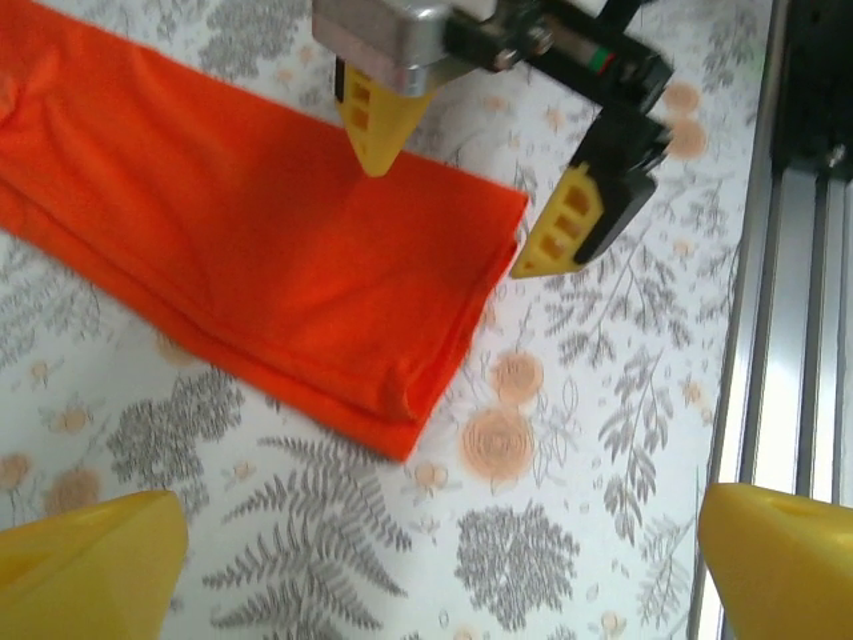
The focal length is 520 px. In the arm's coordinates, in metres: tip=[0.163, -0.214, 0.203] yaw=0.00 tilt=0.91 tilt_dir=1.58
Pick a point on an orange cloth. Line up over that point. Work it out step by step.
Orange cloth: pixel (220, 210)
Where the gripper would land: (445, 553)
Error right in the image ≈ -0.141 m
Error up in the image ≈ 0.202 m
Image right, in the arm's axes = (cos(yaw), sin(yaw)) = (cos(0.00), sin(0.00)) = (1.000, 0.000)
Image up, in the arm's axes = (-sin(yaw), cos(yaw)) = (0.000, 1.000)
Move = error right · image right + error up · image up = -0.141 · (1.000, 0.000) + 0.202 · (0.000, 1.000) = (-0.141, 0.202) m
New position = tip + move = (0.163, -0.214) + (-0.141, 0.202) = (0.022, -0.012) m
Distance to move = √((-0.141)² + 0.202²) = 0.246 m
Lined up before the move (within 0.02 m)? 0.246 ≥ 0.02, so no
